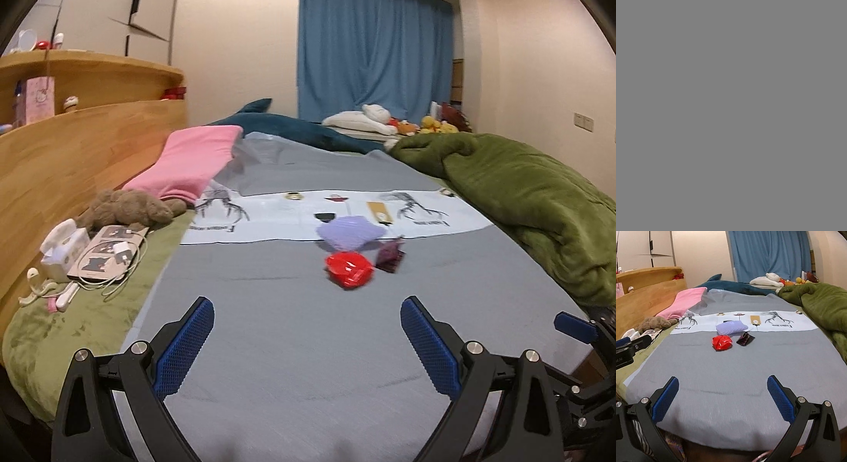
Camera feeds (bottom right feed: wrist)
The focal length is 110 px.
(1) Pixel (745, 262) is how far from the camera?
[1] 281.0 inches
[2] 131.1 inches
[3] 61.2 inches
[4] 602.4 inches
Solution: 3
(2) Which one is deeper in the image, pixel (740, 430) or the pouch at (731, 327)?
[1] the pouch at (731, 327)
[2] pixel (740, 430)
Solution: 1
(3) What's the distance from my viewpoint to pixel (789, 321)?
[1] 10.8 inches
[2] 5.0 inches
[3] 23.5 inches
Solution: 3
